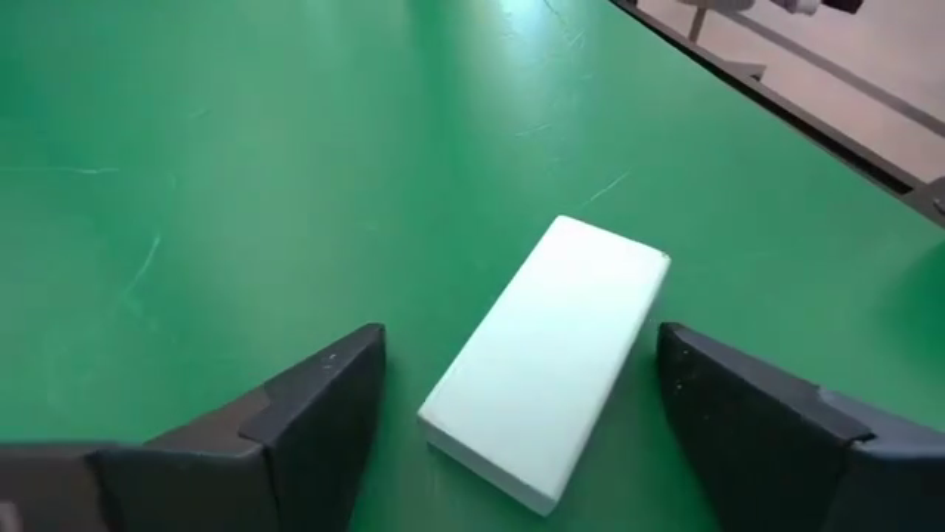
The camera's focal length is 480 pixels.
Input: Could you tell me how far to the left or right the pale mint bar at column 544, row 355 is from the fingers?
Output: Right: 0.003 m
